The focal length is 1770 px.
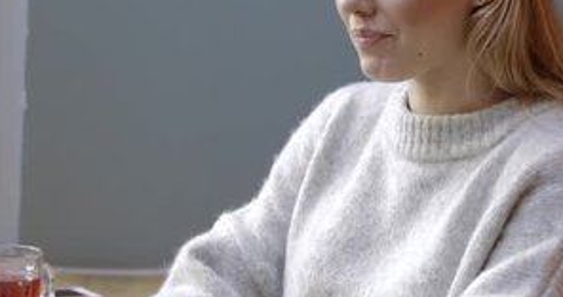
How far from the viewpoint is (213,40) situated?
274 centimetres

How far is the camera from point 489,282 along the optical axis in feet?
4.73

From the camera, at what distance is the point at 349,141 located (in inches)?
70.3

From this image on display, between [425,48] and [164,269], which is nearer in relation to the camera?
[425,48]

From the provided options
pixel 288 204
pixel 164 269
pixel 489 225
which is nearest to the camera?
pixel 489 225

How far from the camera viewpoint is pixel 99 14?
2717mm

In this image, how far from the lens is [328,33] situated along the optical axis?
275cm

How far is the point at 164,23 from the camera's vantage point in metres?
2.73

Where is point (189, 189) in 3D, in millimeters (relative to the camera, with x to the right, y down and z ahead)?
(-143, 64, 2753)

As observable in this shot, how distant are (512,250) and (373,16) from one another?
0.26 m

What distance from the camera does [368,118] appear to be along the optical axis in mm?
1791

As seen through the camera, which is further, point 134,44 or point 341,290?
point 134,44

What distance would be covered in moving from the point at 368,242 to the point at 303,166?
0.15 m

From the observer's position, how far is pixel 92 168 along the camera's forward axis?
2740 mm

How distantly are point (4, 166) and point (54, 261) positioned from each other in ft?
2.12

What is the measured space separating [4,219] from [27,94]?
2.03ft

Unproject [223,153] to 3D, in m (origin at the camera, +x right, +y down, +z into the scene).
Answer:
(-0.09, 0.01, 2.75)

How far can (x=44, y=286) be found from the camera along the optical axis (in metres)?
1.83

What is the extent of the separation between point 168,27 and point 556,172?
1291 mm

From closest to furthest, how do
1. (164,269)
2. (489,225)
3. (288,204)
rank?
(489,225), (288,204), (164,269)

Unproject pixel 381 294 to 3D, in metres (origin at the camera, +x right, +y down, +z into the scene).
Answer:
(0.09, 0.13, 1.61)

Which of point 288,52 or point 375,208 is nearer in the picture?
point 375,208

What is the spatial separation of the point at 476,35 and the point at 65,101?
121 centimetres
